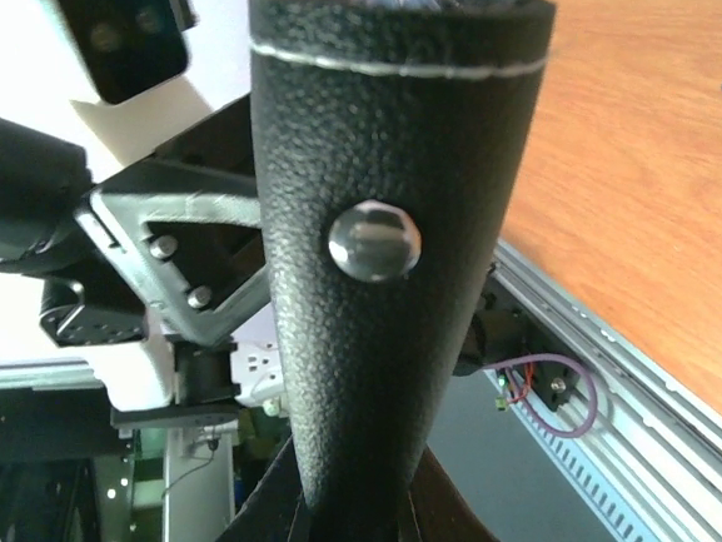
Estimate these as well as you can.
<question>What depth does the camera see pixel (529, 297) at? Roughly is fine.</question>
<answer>23 inches</answer>
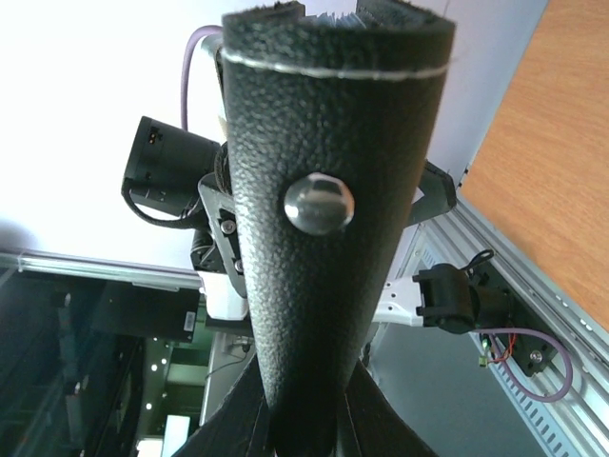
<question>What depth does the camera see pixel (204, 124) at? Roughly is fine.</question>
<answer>26 inches</answer>
